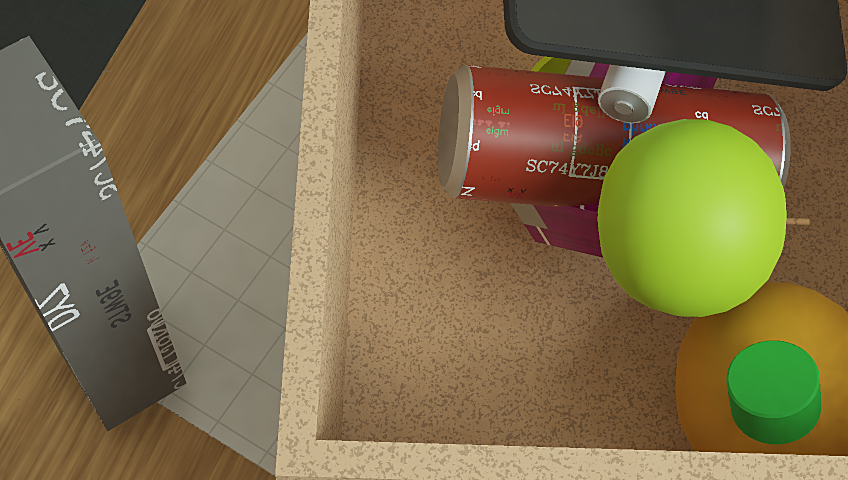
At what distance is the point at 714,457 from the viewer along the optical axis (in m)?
0.40

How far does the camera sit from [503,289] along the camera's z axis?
0.61 m

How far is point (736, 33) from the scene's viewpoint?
0.54 meters

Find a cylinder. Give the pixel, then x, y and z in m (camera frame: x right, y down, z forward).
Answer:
[774, 392], at (0.121, 0.053, 0.482)

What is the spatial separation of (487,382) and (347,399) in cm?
6.0

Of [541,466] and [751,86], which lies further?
[751,86]

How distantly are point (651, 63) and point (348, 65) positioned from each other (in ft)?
0.38

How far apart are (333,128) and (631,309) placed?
20.8cm

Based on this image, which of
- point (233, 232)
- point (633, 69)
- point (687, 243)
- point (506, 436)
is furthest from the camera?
point (233, 232)

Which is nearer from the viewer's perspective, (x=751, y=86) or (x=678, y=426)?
(x=678, y=426)

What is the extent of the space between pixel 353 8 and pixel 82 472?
0.718 feet

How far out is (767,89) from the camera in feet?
2.16

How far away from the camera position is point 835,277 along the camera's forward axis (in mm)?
616

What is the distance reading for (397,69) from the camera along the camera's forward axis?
2.160ft

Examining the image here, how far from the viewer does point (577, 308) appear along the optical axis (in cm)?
60.6

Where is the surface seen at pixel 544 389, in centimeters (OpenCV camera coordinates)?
(5.1, 6.3, 58.9)

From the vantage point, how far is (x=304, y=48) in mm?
664

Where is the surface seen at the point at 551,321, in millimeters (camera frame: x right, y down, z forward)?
(55, 35, 603)
